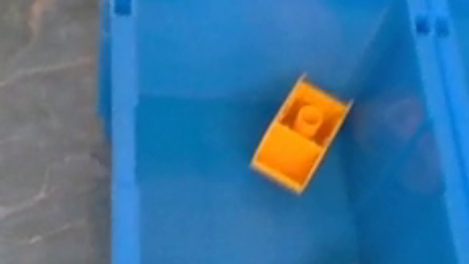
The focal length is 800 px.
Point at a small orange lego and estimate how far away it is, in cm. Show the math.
Position in the image: (303, 130)
Edge pixels: (274, 181), (324, 92)
Size in the image = sqrt((324 - 274)**2 + (181 - 92)**2) = 102 px
Actual size ~ 5.5 cm
Distance from the camera = focal length * actual size / size in the image = 800 * 5.5 / 102 = 43.1 cm
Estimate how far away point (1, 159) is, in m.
0.426
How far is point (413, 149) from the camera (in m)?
0.379
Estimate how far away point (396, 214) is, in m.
0.394
